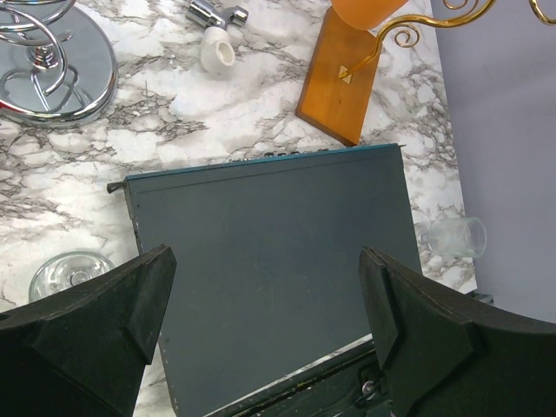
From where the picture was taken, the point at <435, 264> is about 68.8 centimetres away.
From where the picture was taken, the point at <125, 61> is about 42.0 centimetres away.
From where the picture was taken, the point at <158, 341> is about 38.1 centimetres away.
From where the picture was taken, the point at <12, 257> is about 35.3 centimetres away.
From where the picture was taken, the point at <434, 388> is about 7.8 centimetres away.
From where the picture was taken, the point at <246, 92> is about 50.0 centimetres away.
